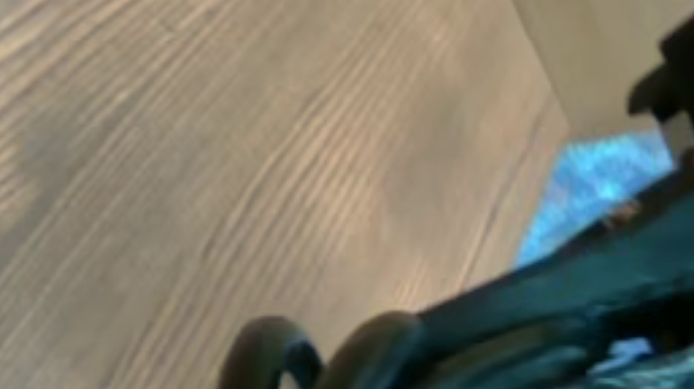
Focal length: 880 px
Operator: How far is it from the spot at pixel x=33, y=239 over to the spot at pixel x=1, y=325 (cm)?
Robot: 4.7 cm.
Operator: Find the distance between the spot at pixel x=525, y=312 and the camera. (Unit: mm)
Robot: 100 mm.
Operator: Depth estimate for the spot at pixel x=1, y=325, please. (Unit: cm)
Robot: 39.4 cm.
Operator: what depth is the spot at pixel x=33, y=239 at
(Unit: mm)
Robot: 418 mm.
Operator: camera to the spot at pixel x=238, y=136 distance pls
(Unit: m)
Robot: 0.546 m.
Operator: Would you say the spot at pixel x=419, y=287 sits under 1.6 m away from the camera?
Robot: Yes.
